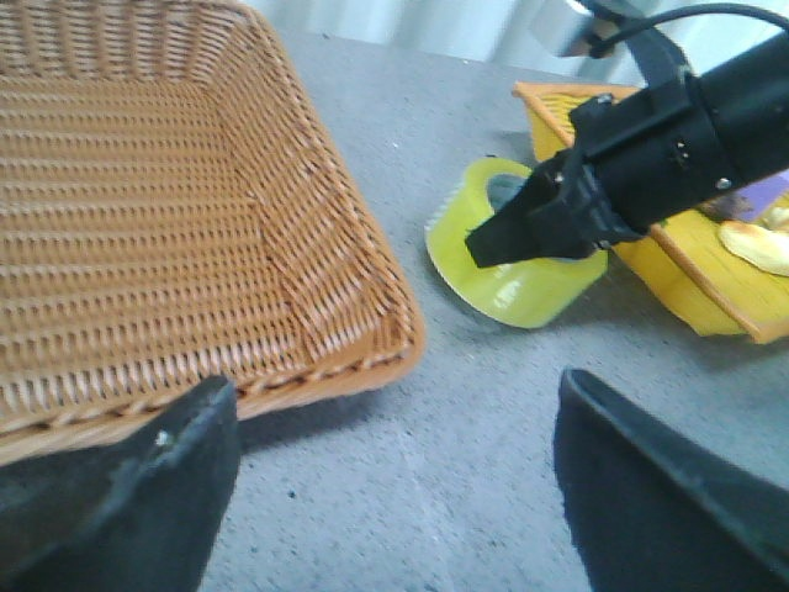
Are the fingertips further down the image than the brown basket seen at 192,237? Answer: Yes.
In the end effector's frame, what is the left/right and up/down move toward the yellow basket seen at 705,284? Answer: 8.2 inches to the right, 3.1 inches down.
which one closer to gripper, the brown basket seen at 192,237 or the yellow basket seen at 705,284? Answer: The brown basket.
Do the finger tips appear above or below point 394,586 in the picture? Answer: Above.
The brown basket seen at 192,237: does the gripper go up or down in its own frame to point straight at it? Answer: Down.
